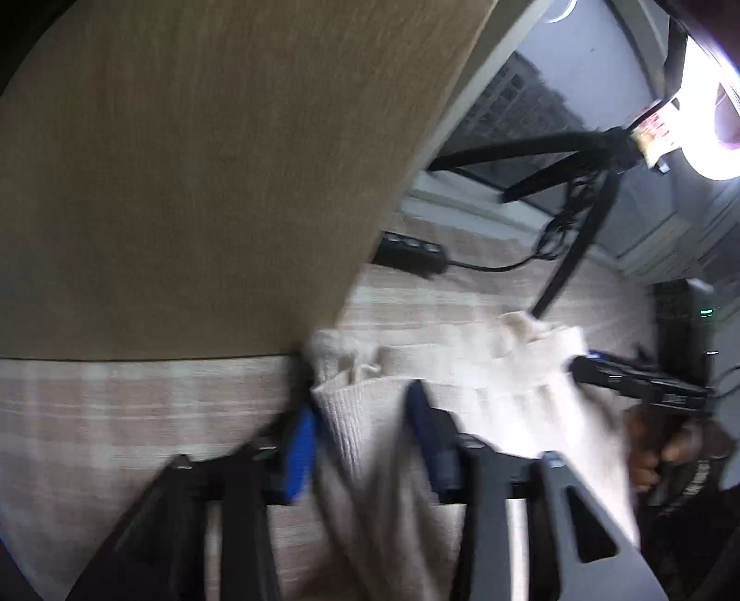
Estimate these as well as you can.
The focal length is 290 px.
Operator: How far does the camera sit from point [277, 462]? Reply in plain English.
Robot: That's 73 mm.
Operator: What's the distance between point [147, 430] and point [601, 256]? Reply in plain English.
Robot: It comes to 800 mm.
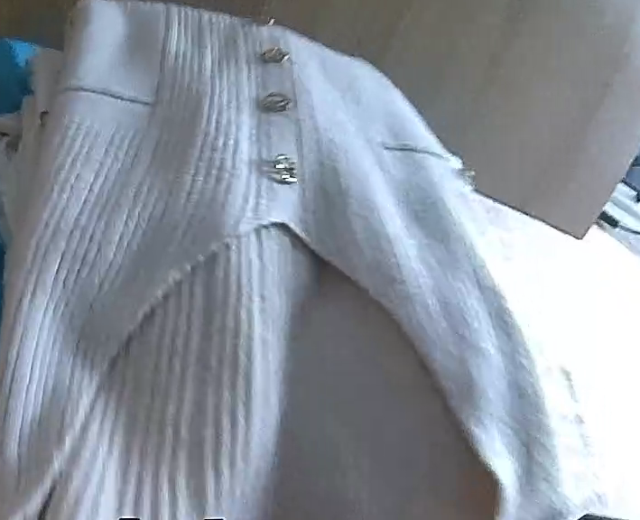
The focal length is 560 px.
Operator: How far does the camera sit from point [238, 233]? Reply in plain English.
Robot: That's 175 mm.
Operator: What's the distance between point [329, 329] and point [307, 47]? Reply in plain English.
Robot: It comes to 147 mm.
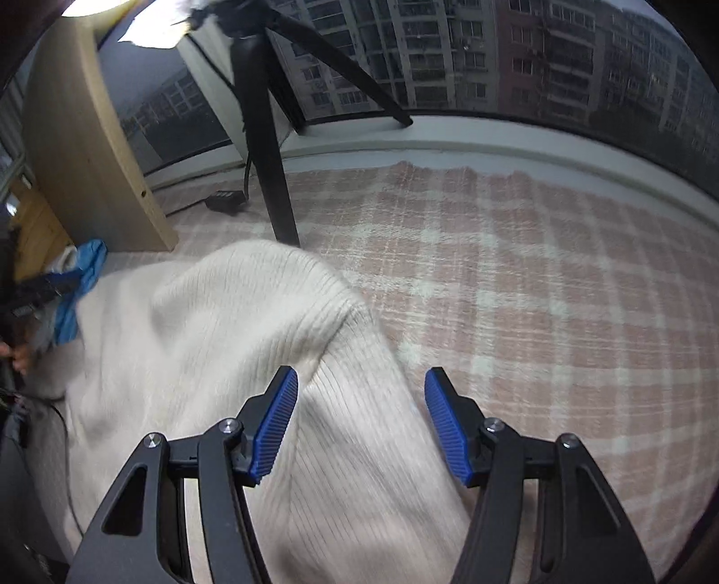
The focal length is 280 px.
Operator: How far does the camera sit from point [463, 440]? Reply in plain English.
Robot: That's 71 mm.
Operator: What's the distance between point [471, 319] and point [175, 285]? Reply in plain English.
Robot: It comes to 202 mm.
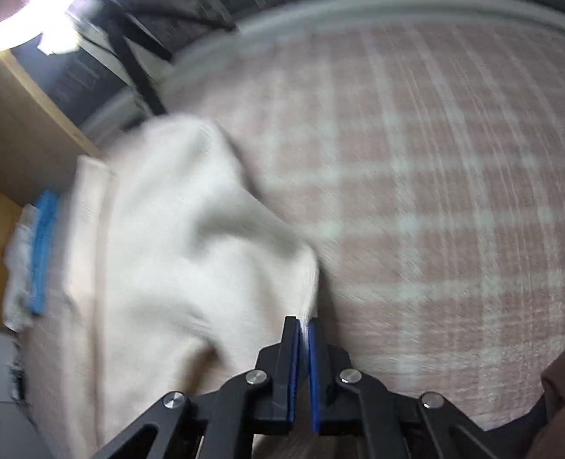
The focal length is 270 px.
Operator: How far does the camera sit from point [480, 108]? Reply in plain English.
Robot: That's 143 mm.
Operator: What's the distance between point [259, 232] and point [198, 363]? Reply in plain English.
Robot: It comes to 100 mm.
